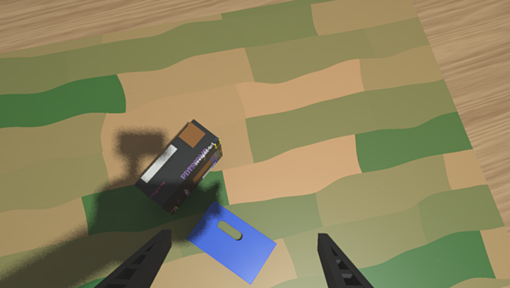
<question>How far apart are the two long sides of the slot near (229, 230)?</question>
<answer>0.4 inches</answer>
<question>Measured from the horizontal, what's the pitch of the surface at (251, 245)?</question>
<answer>0 degrees</answer>
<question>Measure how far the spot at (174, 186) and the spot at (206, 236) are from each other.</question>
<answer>3.3 inches</answer>
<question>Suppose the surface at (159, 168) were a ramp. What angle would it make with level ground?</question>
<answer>0 degrees</answer>
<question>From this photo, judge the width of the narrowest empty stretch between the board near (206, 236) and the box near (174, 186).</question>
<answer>1.1 inches</answer>
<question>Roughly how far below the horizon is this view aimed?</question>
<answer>73 degrees</answer>
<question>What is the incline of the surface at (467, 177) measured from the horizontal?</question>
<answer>0 degrees</answer>
